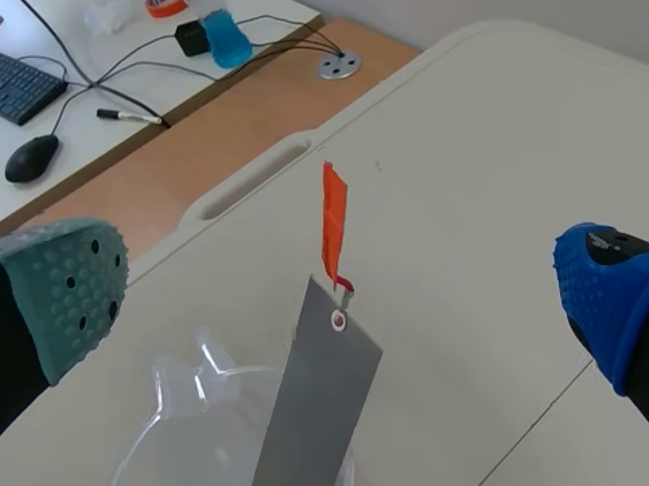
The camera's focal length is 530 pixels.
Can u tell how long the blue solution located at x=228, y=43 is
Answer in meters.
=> 0.092
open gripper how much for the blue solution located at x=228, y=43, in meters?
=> 0.057
